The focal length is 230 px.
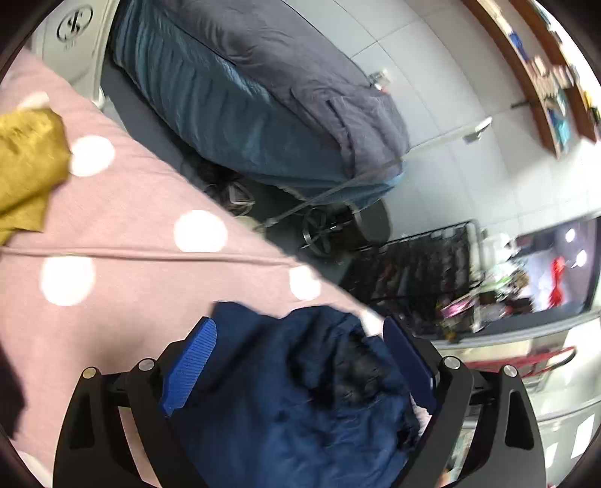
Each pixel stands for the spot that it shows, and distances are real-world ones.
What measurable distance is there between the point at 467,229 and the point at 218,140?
127.9cm

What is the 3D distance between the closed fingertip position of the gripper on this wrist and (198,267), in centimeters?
17.4

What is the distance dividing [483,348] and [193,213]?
8.293ft

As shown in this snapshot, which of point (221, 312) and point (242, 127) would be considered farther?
point (242, 127)

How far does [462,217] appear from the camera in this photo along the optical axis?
1.12m

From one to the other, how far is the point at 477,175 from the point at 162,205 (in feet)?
4.50

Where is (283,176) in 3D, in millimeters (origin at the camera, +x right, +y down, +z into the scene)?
(-61, -259, 786)

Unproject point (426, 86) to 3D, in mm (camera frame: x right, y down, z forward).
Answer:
(629, -815, 792)

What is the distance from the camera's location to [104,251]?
6.70 inches

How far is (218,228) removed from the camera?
28.9 cm

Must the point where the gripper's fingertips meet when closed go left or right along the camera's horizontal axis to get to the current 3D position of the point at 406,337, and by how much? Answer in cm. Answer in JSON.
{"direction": "right", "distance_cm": 4.8}

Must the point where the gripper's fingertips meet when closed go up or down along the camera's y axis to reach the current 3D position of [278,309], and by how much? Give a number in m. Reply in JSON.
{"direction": "down", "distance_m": 0.050}

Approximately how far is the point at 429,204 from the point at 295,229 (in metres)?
0.82

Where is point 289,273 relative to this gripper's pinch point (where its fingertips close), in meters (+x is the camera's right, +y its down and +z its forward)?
(-0.017, 0.002, 0.227)

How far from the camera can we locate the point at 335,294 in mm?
421

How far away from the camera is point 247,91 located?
0.57m

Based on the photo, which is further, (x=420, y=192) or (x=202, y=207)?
(x=420, y=192)

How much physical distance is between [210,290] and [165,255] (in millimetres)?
68

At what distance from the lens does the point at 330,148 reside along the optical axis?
614mm

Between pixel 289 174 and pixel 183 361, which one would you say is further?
pixel 289 174

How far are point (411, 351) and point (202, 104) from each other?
0.91m

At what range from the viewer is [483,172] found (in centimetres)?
88.9

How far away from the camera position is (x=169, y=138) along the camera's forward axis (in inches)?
33.32

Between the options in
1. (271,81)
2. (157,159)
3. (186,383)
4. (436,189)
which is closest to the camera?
(186,383)

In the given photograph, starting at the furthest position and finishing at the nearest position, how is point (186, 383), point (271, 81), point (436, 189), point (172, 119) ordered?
point (436, 189) → point (172, 119) → point (271, 81) → point (186, 383)

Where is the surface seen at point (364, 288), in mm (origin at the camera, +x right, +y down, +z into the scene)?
(365, 218, 1252)

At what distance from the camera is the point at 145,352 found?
17.5 cm
